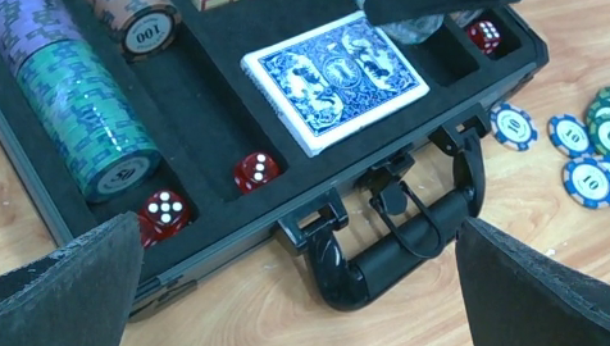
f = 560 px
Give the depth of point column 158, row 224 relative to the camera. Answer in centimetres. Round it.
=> Approximately 25 cm
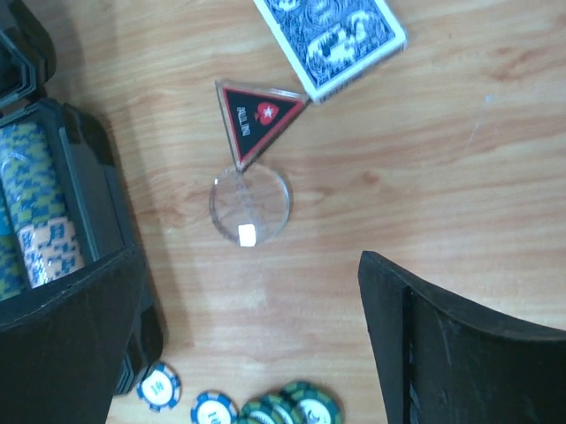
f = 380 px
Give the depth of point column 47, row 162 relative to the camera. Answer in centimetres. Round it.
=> Approximately 25 cm
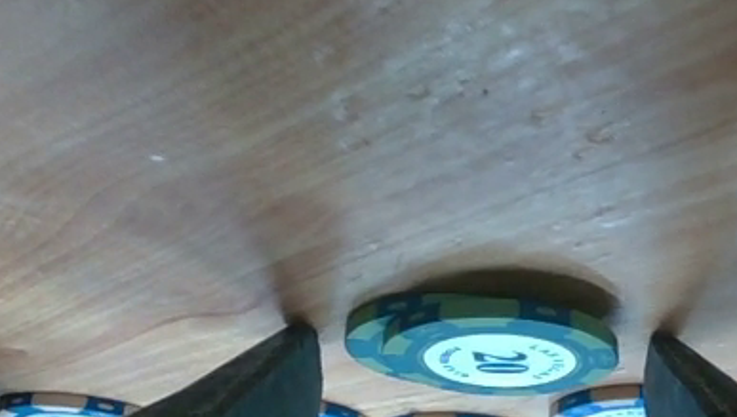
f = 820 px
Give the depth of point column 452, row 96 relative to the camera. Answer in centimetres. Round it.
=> Approximately 9 cm
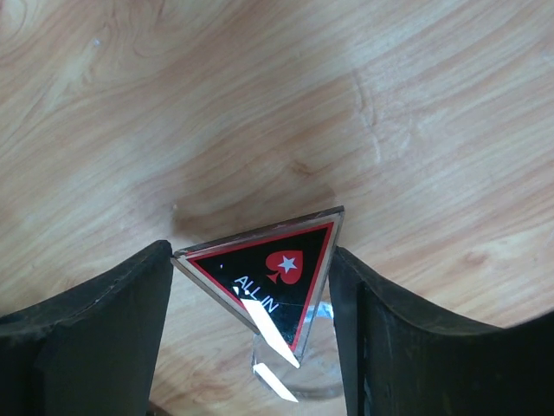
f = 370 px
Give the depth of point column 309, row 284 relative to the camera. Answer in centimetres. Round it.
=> Approximately 14 cm
